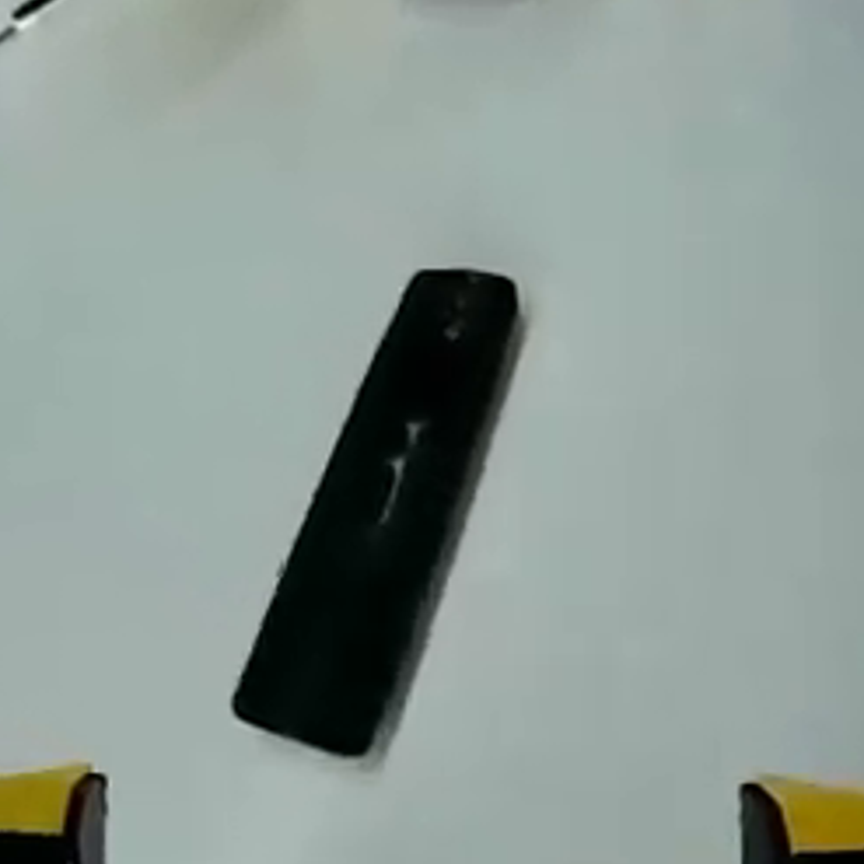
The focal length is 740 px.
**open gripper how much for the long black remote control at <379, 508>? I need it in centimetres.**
I'd estimate 4.1 centimetres.

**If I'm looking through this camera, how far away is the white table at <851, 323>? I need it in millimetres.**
212 millimetres, roughly.

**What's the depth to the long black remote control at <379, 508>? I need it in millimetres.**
It's 198 millimetres away.

